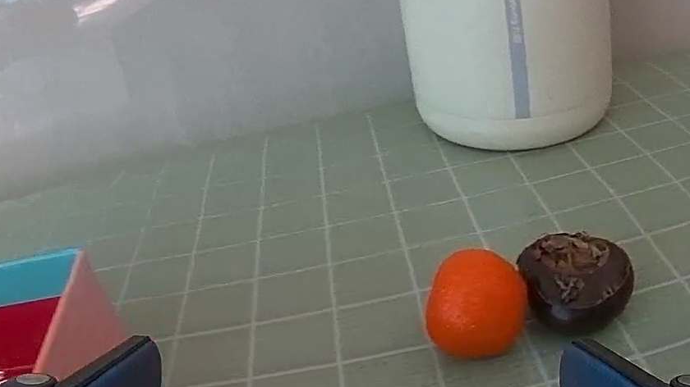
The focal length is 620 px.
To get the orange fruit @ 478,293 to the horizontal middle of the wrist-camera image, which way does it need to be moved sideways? Left.
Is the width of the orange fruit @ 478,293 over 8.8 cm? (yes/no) No.
